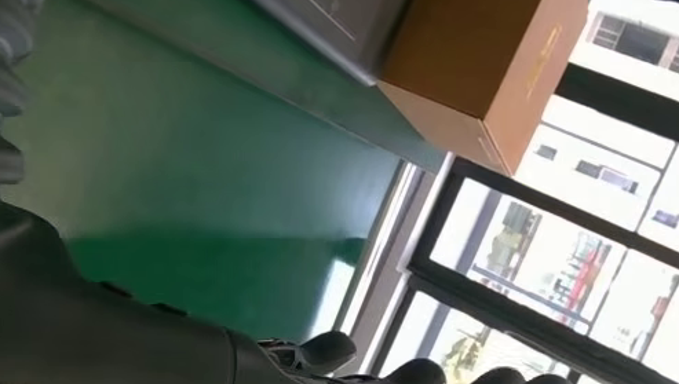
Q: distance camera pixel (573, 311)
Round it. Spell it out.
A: two hundred nineteen centimetres
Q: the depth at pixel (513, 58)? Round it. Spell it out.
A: forty-six centimetres
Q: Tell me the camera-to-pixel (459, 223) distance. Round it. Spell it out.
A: two hundred forty-four centimetres
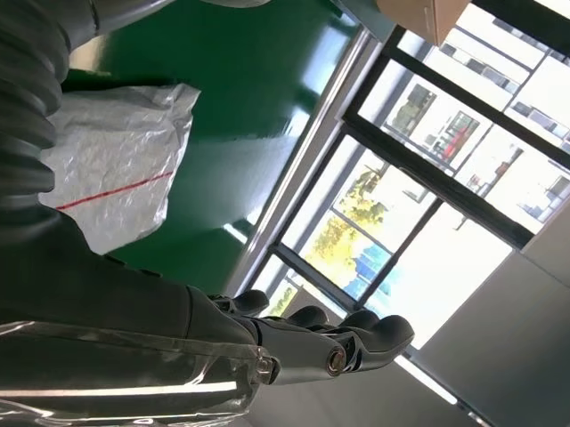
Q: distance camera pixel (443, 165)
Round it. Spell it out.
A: two hundred twenty centimetres
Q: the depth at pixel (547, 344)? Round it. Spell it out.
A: one hundred seventy-nine centimetres
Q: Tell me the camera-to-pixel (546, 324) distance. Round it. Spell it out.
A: one hundred eighty centimetres
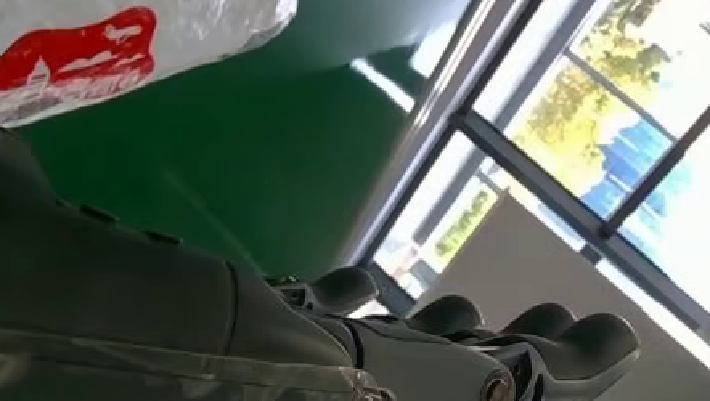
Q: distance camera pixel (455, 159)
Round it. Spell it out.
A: two hundred seventy-three centimetres
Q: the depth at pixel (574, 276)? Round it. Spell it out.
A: two hundred fifteen centimetres
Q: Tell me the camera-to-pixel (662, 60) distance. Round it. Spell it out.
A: two hundred nineteen centimetres
